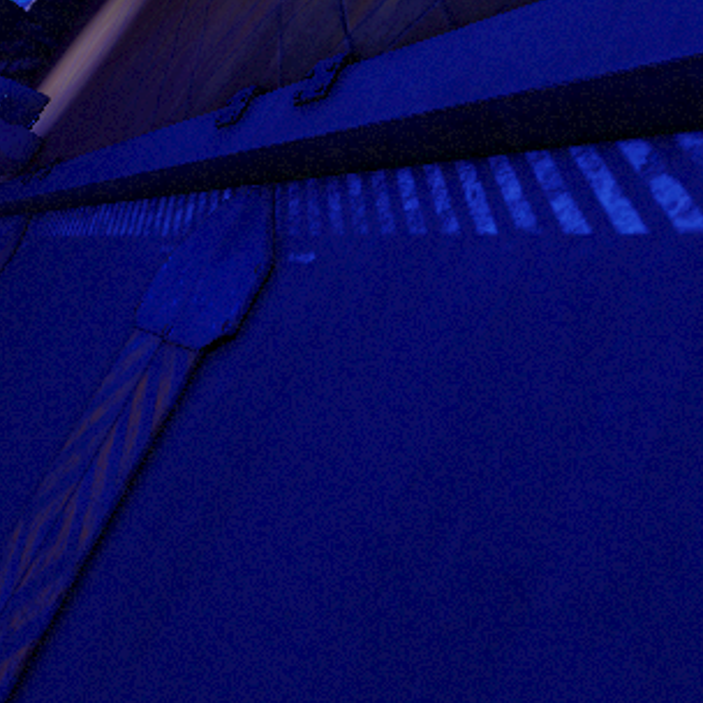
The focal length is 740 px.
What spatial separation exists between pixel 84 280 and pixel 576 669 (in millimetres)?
4048

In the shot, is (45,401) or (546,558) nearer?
(546,558)

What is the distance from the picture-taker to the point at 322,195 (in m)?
2.76

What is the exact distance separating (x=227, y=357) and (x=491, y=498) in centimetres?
140

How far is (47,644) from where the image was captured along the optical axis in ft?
8.66

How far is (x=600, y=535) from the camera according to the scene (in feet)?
4.29

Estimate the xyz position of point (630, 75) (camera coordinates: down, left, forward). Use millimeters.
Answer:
(-629, -634, 1569)

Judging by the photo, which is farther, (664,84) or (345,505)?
(345,505)

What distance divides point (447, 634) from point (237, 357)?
55.3 inches

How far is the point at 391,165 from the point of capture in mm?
2461

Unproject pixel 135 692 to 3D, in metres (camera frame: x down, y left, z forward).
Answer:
(0.87, 0.56, 2.13)

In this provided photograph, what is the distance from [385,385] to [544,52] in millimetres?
975

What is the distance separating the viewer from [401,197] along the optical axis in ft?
7.64

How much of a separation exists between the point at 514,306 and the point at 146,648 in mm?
1377

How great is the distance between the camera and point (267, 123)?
10.4ft

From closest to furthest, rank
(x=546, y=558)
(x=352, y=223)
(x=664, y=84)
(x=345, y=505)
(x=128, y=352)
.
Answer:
1. (x=546, y=558)
2. (x=664, y=84)
3. (x=345, y=505)
4. (x=352, y=223)
5. (x=128, y=352)

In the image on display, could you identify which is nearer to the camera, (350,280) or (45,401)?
(350,280)

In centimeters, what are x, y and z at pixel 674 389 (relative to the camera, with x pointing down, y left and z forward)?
(6, -58, 131)

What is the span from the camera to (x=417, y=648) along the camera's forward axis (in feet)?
4.91

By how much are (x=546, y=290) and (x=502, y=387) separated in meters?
0.25

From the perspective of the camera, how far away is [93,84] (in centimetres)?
839

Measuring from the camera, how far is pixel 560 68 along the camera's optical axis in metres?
1.76

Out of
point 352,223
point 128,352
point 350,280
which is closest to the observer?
point 350,280
